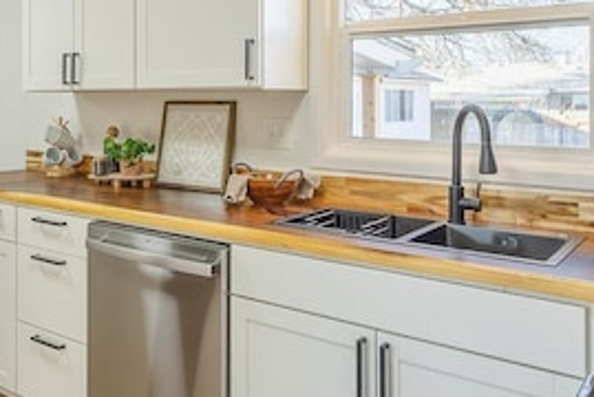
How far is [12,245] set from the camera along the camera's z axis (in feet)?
8.80

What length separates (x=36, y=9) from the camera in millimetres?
3035

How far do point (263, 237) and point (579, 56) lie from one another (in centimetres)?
114

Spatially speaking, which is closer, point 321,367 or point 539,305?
point 539,305

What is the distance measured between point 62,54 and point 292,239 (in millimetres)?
1639

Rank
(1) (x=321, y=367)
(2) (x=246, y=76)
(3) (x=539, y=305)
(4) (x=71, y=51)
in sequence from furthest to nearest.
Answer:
(4) (x=71, y=51), (2) (x=246, y=76), (1) (x=321, y=367), (3) (x=539, y=305)

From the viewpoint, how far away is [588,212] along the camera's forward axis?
2251 mm

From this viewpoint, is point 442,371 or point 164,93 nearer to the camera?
point 442,371

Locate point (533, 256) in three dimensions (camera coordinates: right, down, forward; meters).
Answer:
(0.66, 0.15, 2.19)

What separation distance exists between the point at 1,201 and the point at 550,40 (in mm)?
2142

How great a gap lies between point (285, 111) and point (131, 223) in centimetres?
81

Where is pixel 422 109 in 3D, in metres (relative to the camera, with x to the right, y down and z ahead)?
(0.44, -0.33, 2.54)

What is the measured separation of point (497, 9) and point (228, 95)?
1.10 metres

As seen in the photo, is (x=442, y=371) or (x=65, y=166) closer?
(x=442, y=371)

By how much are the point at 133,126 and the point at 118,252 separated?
3.51 feet

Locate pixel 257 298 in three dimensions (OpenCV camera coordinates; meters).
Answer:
(-0.13, 0.29, 2.09)

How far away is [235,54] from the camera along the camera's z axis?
244 cm

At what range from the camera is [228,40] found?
2.46 meters

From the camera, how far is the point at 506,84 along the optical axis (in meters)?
2.39

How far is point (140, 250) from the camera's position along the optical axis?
2.24m

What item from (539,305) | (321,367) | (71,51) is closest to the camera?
(539,305)

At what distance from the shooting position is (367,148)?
2.62 metres

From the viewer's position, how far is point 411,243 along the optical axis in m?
2.00
